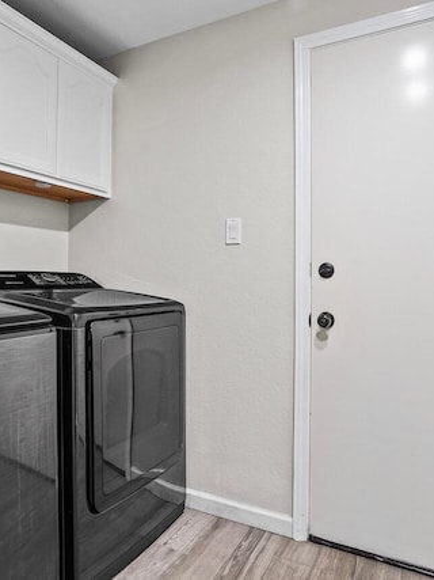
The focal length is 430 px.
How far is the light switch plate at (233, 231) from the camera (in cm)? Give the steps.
Edges: (233, 217), (233, 245)
Actual span ≈ 13.2 cm
Apparent span = 245 - 217 = 28 px
Distance = focal length * actual span / apparent span = 430 * 13.2 / 28 = 202.7 cm
